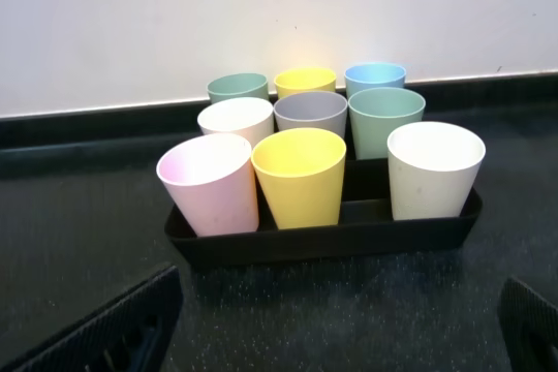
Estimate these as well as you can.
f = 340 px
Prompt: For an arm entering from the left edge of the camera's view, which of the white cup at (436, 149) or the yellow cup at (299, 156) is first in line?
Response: the yellow cup

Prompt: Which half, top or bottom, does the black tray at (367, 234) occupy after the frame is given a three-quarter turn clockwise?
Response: top

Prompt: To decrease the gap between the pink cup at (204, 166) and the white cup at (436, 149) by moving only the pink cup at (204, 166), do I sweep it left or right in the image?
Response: right

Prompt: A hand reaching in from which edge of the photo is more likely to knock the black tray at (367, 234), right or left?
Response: right

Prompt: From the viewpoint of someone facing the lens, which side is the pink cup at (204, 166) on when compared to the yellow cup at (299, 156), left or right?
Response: right

